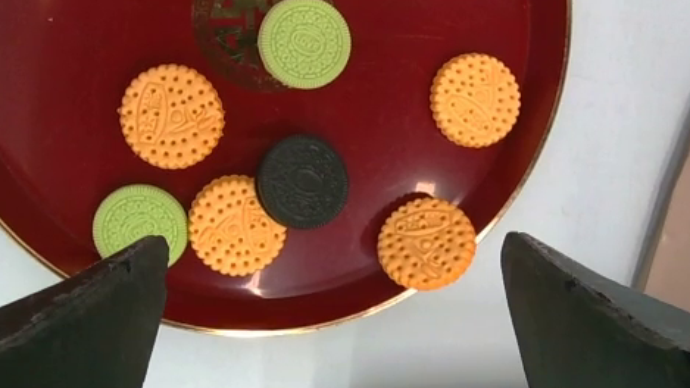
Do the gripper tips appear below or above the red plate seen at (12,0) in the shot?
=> below
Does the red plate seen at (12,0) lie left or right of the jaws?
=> left
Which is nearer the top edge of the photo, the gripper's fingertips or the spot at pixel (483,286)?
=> the gripper's fingertips
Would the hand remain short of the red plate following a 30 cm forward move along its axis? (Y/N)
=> N
